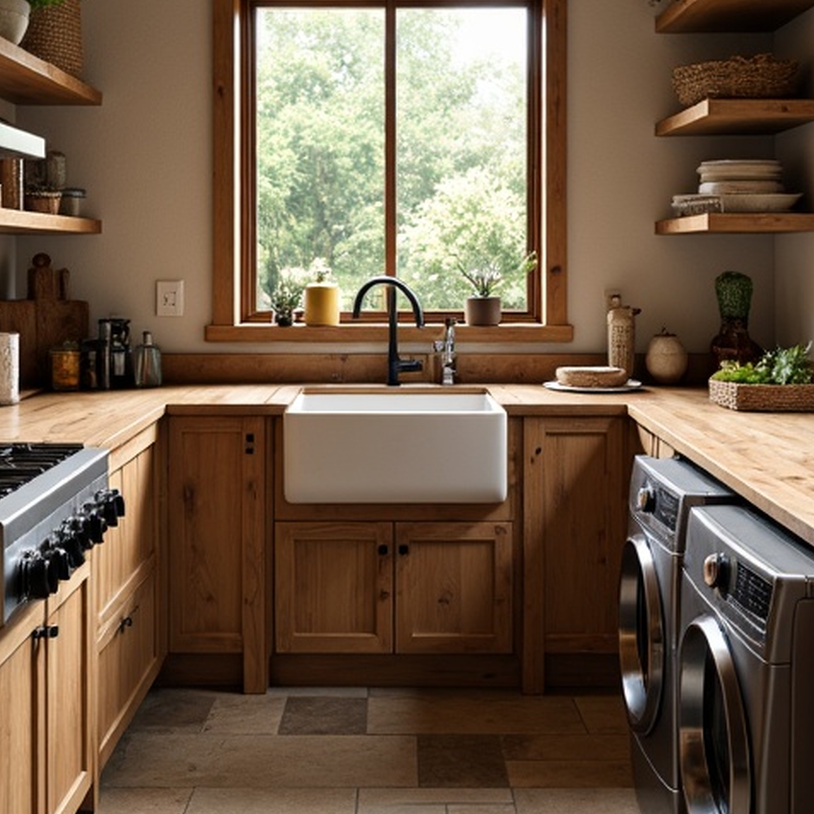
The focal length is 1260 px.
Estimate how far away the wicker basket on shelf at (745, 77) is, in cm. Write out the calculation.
Edges: (672, 86), (801, 72)
Physical size ≈ 38.9 cm
Apparent size = √((801 - 672)² + (86 - 72)²) = 130 px
Depth = focal length · physical size / apparent size = 1260 · 38.9 / 130 = 377.0 cm
